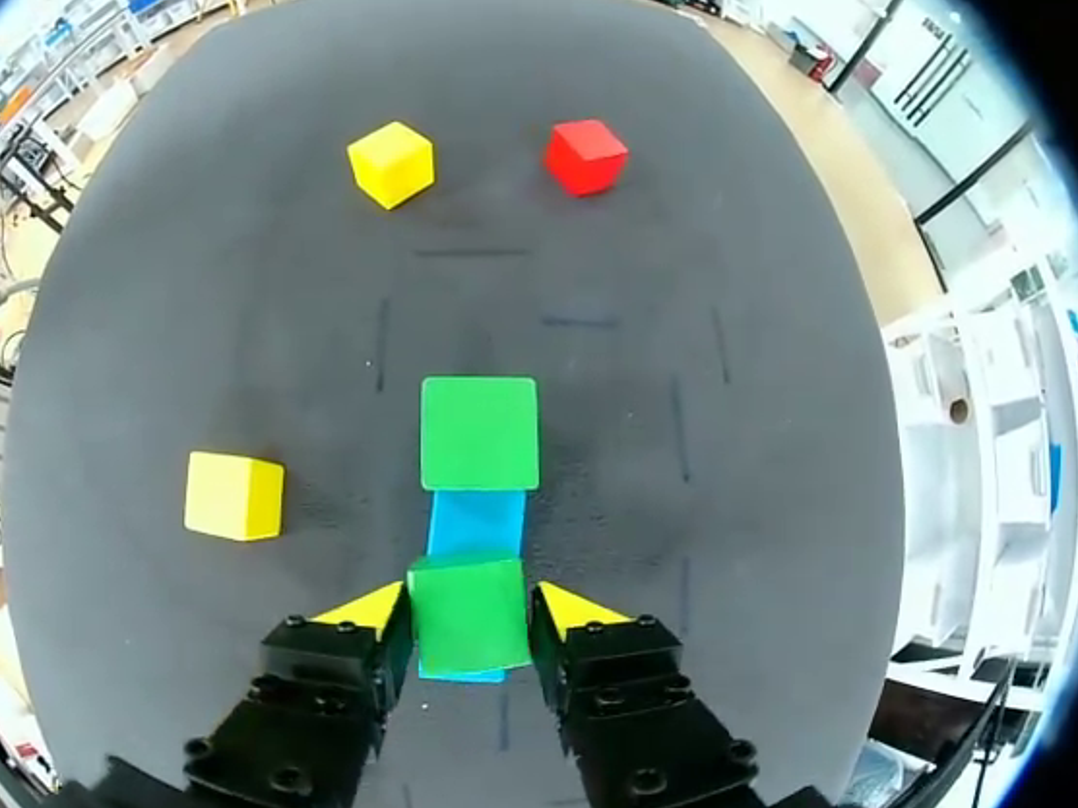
Compute the depth of the green cube at pixel (479,419) in camera coordinates. (in cm) Answer: about 10.5 cm
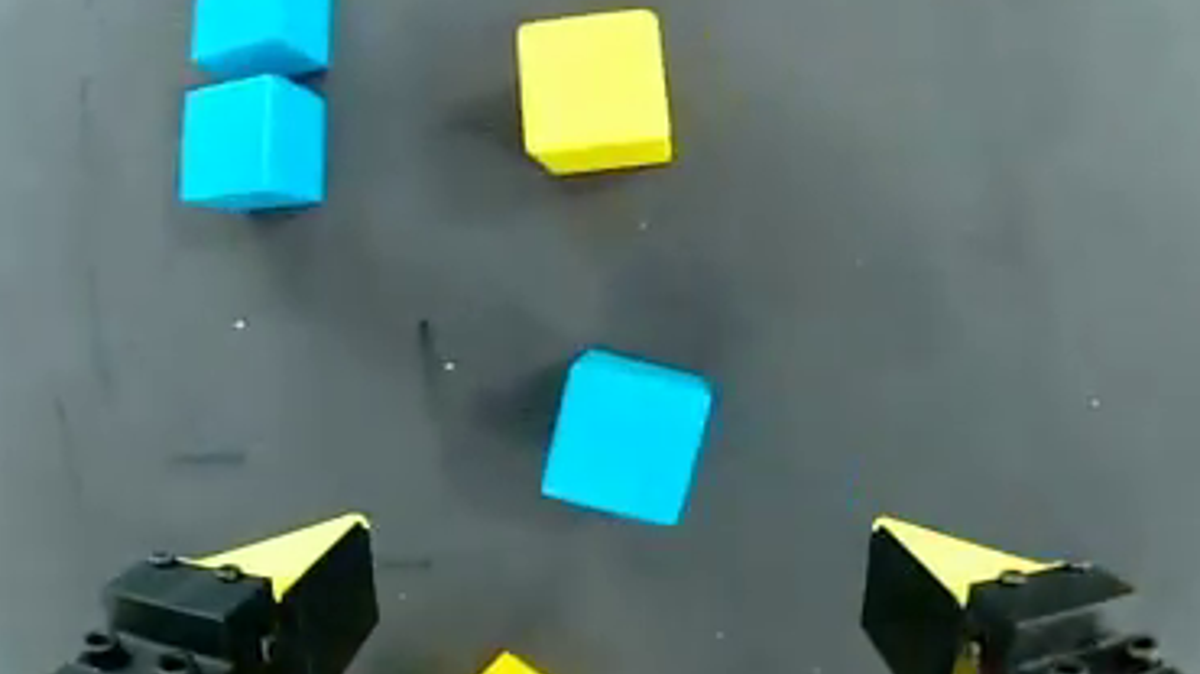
Compute the depth of the blue cube at pixel (627,445) in camera coordinates. (in cm) Answer: about 13.9 cm
